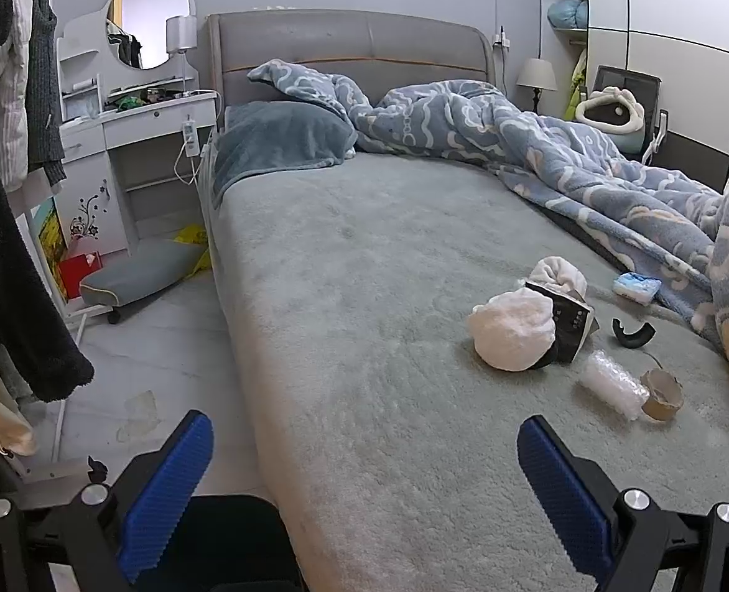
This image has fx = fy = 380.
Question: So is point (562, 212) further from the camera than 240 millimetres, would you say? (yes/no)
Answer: Yes.

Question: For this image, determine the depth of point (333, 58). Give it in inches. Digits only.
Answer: 60.2

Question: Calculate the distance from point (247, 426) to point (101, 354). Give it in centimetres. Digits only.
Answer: 59.0

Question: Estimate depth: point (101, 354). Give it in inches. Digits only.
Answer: 37.9

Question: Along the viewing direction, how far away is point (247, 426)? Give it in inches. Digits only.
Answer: 30.8

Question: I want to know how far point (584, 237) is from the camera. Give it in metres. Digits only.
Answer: 0.558

